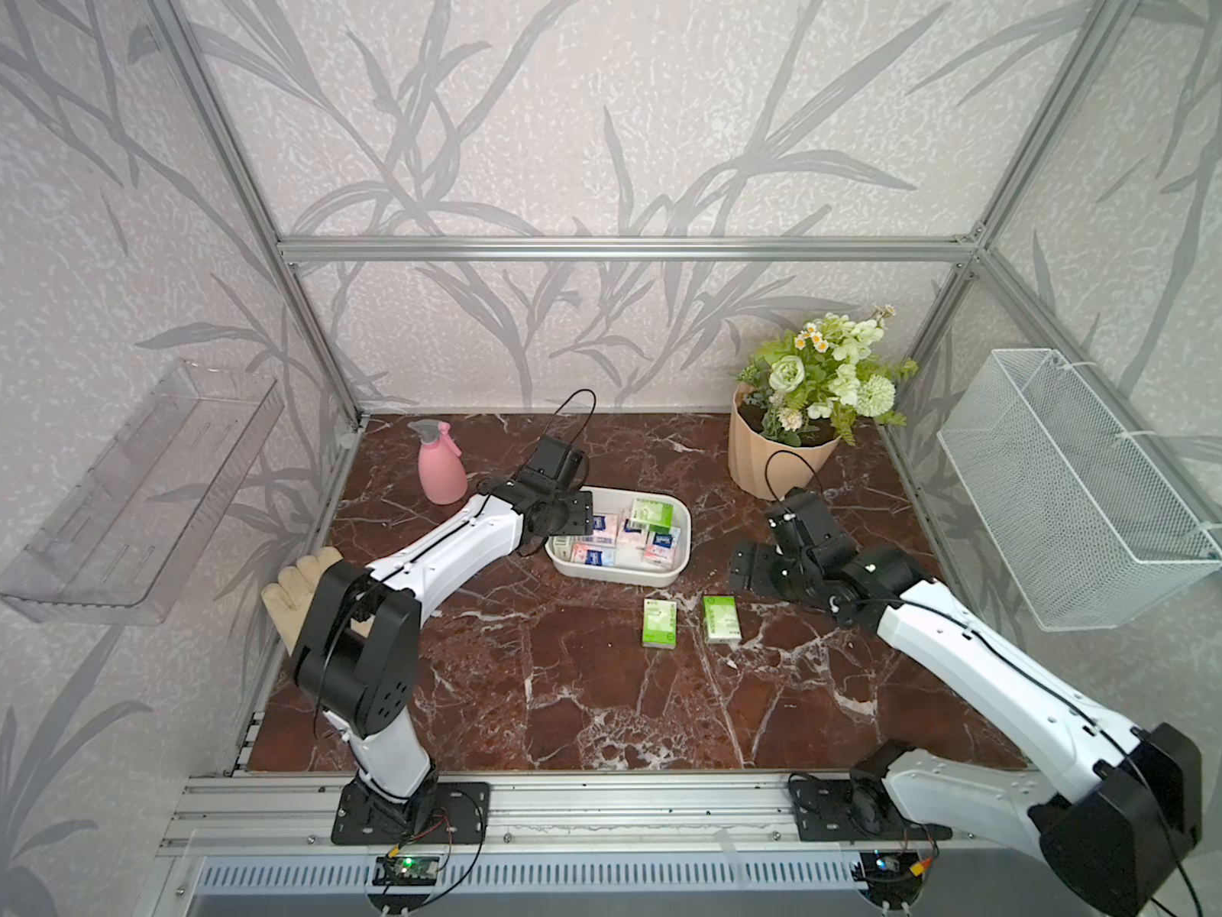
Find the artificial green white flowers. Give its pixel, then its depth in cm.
(803, 377), 89.7 cm
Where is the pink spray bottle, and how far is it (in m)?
(443, 478), 1.047 m
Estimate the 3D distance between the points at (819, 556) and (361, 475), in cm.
88.6
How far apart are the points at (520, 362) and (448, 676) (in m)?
0.62
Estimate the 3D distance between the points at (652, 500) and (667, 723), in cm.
36.2
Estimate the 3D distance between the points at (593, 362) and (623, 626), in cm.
54.5
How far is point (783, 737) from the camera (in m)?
0.81
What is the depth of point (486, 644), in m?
0.90
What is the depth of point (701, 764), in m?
0.79
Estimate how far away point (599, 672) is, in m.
0.88
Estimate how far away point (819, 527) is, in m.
0.60
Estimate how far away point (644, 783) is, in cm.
78.6
